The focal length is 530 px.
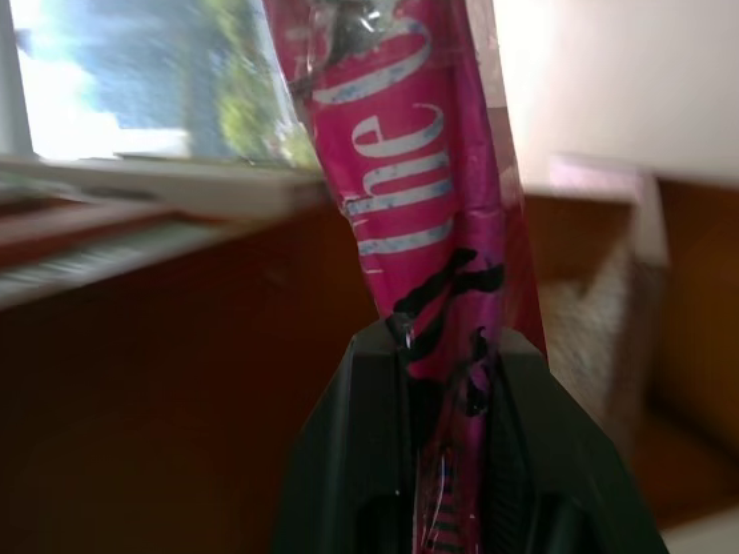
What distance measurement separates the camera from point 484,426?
7.5cm

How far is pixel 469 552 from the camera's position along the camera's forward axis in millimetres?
79

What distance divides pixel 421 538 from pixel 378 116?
0.064m

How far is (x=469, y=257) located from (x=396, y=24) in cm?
3.1

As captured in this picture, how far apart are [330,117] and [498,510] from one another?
0.058 meters

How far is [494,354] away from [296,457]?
3.1 centimetres

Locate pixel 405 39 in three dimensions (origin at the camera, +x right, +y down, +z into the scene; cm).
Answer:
(0.4, -3.0, 6.5)

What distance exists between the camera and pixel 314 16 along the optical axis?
7.0 centimetres

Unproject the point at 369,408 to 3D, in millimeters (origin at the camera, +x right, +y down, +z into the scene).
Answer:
(0, 17, 67)

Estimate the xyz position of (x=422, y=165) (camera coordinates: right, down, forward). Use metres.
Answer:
(0.007, -0.014, 0.068)

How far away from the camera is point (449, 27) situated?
0.218 ft

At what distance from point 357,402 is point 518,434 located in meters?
0.021

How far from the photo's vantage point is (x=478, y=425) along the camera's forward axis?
0.245 feet

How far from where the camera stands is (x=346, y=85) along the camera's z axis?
68 mm

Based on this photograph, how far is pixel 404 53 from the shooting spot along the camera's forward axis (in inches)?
2.59

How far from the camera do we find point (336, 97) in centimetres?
7.0

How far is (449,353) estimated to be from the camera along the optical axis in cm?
7.4
